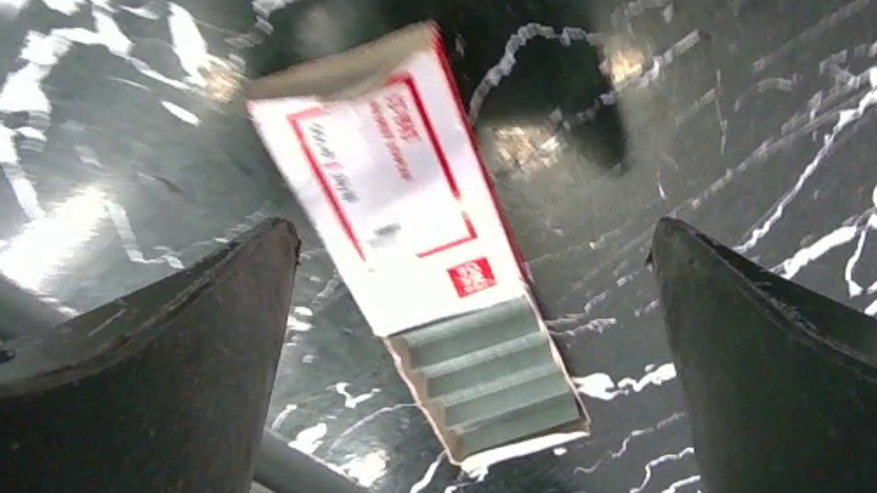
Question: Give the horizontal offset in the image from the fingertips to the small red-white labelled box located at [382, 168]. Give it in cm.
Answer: Roughly 2.0 cm to the left for the small red-white labelled box located at [382, 168].

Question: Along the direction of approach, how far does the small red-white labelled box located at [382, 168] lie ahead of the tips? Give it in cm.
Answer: 0.8 cm from the fingertips.

